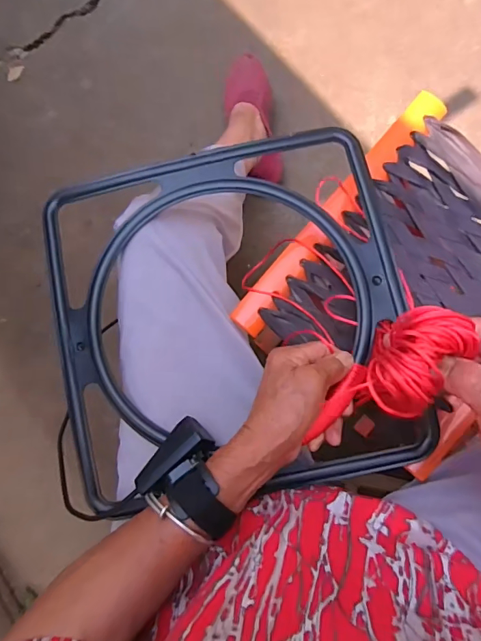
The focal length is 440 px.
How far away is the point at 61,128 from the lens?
87.6 centimetres

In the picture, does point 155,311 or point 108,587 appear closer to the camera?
point 108,587

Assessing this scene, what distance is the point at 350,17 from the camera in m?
0.861

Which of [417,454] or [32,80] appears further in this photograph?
[32,80]

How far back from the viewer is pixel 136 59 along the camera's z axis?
0.905 metres

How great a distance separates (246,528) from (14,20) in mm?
1093

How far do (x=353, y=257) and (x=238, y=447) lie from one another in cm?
20.3

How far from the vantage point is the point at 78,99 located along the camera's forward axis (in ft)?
2.894

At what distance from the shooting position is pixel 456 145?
47.5cm

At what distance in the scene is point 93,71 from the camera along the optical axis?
893 mm

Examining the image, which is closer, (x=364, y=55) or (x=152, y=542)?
(x=152, y=542)

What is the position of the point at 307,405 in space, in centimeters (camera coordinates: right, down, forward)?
(5.2, 6.6, 34.1)

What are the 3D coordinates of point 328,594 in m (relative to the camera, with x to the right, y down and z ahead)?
(0.057, 0.176, 0.285)

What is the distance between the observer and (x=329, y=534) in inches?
13.27

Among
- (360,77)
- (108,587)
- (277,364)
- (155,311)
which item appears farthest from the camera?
(360,77)

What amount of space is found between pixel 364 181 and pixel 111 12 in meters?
0.805

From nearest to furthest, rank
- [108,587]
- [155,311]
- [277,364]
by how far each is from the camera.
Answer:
[108,587], [277,364], [155,311]

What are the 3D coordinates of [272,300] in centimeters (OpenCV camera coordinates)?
(3.4, -2.1, 46.4)

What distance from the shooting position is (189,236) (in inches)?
17.90

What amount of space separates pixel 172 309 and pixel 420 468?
28.4 centimetres

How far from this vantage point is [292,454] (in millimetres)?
354

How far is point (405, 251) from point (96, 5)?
2.900 ft

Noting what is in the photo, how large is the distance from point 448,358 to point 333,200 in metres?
0.240
